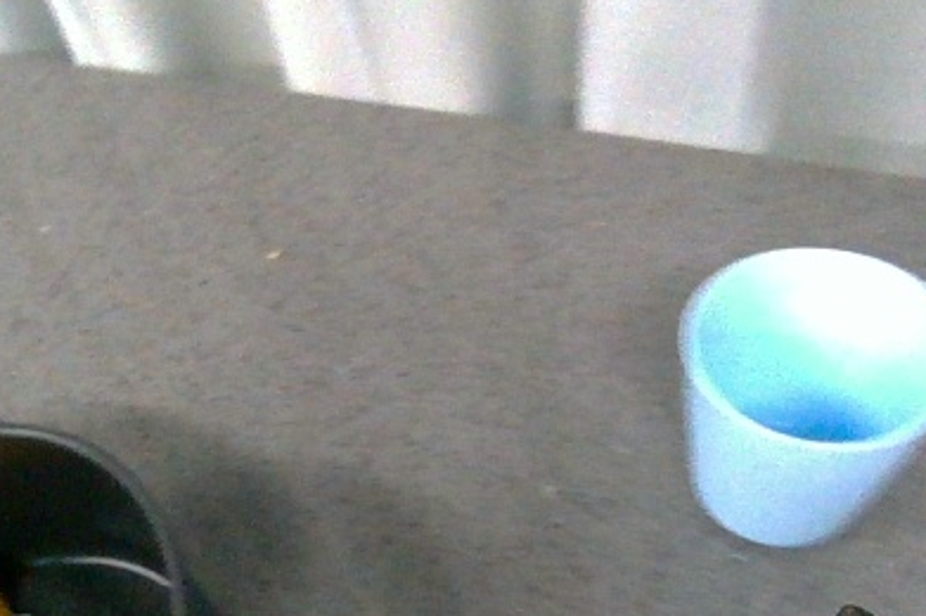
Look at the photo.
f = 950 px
Q1. What is the distance between the camera and the blue cup near <822, 356>?
A1. Approx. 314 millimetres.

Q2. Let's figure out how wide the blue cup near <822, 356> is.
A2. Approx. 99 millimetres.

